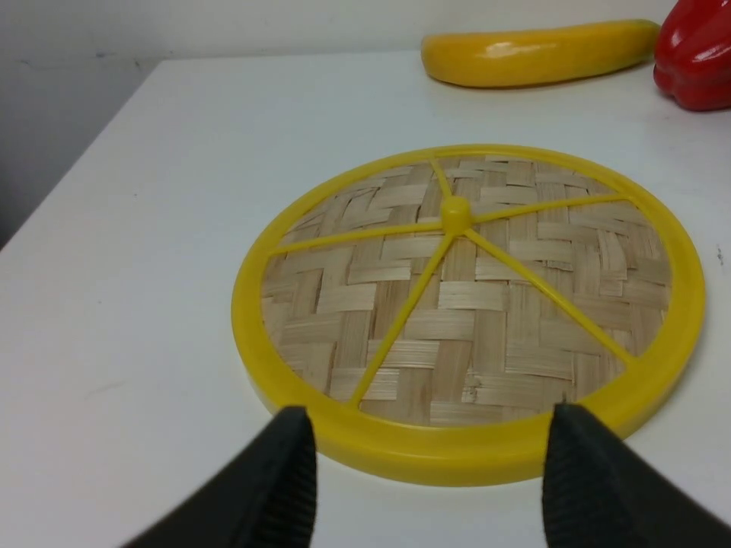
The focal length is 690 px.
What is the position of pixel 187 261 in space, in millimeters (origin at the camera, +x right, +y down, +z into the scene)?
(-92, -7, 368)

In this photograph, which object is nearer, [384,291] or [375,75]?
[384,291]

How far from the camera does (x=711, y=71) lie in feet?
1.307

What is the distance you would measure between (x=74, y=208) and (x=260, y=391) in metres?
0.203

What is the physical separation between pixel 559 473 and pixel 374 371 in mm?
172

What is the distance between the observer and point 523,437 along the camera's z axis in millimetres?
246

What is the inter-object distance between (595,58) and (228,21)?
0.272 metres

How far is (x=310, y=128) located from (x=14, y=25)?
0.265 m

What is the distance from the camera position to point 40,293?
361 millimetres

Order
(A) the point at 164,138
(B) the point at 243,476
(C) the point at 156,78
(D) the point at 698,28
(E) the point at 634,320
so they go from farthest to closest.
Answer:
(C) the point at 156,78
(A) the point at 164,138
(D) the point at 698,28
(E) the point at 634,320
(B) the point at 243,476

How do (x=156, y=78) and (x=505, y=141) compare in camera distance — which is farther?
(x=156, y=78)

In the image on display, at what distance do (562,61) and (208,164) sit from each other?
0.789 ft

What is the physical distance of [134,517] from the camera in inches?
10.22

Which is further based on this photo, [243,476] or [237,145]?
[237,145]

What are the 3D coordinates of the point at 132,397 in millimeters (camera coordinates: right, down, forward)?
(-99, 53, 303)

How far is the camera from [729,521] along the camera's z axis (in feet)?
0.756

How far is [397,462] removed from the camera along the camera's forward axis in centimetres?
24.9

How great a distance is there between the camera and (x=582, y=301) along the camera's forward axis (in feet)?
0.937

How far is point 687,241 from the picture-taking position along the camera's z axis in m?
0.314

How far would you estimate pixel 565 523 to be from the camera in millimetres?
103

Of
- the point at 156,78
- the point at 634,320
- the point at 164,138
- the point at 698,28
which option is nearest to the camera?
the point at 634,320

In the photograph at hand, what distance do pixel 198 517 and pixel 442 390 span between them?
0.189m

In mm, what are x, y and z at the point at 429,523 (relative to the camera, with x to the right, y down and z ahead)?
(23, 89, 244)
